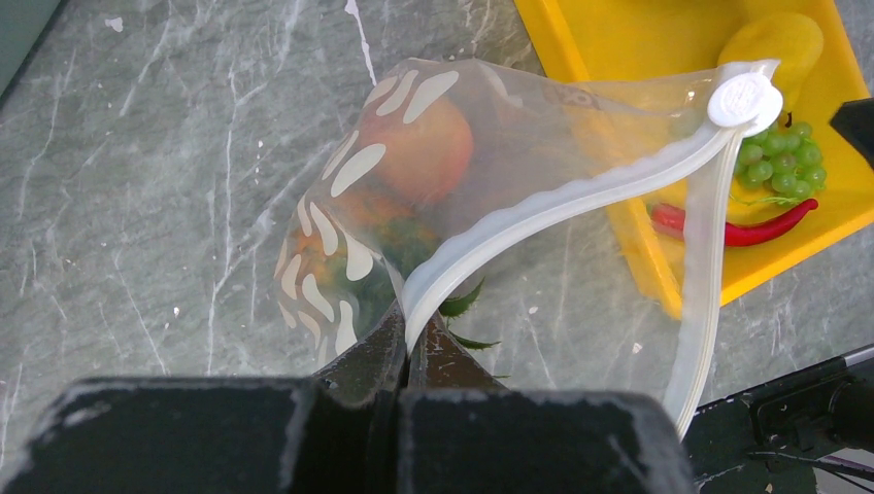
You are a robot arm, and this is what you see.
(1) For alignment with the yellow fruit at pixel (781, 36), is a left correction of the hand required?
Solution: No
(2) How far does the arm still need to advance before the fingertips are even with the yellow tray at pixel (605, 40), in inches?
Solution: 13 inches
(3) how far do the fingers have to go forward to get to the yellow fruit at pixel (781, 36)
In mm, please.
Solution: 288 millimeters
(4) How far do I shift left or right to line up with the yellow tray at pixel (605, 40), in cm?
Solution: Right 16 centimeters
